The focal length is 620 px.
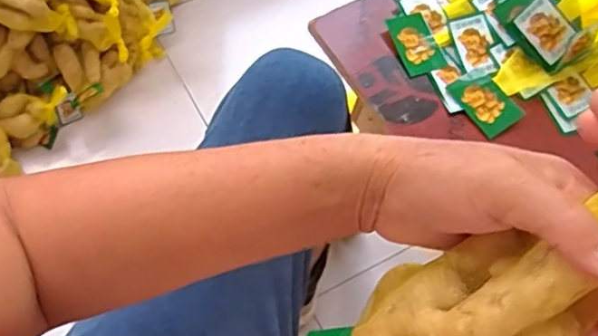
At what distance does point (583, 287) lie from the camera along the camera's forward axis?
0.26 meters

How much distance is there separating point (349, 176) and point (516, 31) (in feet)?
1.17

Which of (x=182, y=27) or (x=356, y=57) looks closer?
(x=356, y=57)

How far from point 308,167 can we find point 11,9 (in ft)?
2.49

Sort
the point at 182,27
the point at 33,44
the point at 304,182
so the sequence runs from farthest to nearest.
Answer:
the point at 182,27 → the point at 33,44 → the point at 304,182

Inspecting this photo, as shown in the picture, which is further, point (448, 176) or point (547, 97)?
point (547, 97)

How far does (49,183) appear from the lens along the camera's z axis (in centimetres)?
32.1

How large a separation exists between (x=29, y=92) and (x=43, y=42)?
0.09 meters

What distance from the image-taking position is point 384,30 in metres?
0.58

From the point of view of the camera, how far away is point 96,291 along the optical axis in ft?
1.06

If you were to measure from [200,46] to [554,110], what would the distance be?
28.28 inches

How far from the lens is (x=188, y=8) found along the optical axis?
1152 millimetres

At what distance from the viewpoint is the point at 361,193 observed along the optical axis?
0.30 m

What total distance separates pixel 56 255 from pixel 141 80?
82.3 centimetres

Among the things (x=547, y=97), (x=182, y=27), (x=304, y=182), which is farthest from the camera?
(x=182, y=27)

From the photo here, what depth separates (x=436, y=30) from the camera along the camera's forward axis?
58.8 centimetres

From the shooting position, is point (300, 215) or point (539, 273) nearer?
point (539, 273)

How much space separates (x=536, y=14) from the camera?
1.848 feet

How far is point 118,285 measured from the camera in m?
0.32

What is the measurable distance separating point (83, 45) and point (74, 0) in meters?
0.07

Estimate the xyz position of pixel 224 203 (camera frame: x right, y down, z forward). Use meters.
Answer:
(-0.037, 0.017, 0.304)

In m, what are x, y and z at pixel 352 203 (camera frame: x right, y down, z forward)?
(0.025, 0.017, 0.304)

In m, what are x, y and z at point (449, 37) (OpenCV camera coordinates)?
(0.136, -0.120, 0.577)
